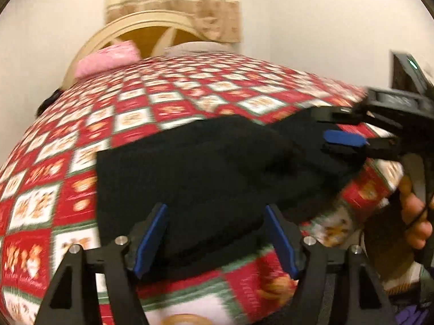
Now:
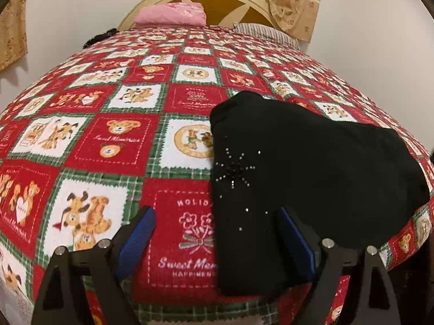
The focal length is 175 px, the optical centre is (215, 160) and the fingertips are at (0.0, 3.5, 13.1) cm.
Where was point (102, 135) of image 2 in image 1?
[73, 195]
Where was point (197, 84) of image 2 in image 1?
[134, 129]
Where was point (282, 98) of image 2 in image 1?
[208, 112]
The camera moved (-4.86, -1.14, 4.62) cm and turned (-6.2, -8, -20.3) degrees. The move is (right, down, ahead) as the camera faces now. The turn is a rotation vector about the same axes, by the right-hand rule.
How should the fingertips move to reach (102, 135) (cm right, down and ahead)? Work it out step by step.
In image 1: (73, 195)
Lens distortion: too large to triangulate
Estimated depth ≈ 16.3 cm
Right of the camera ≈ -12.5 cm
Down from the camera ≈ -2.8 cm
From the fingertips = (right, down, depth) - fingertips = (-12.5, -2.8, 16.3) - (0.0, 3.5, 13.1) = (-12.5, -6.3, 3.2) cm
Would closing now pinch that exact spot? no
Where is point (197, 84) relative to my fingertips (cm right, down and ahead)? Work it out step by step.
In image 1: (134, 129)
Lens distortion: too large to triangulate
Estimated depth ≈ 27.3 cm
Right of the camera ≈ -2.9 cm
Down from the camera ≈ -12.8 cm
From the fingertips = (right, down, depth) - fingertips = (-2.9, -12.8, 27.3) - (0.0, 3.5, 13.1) = (-2.9, -16.3, 14.2) cm
Would closing now pinch that exact spot? no
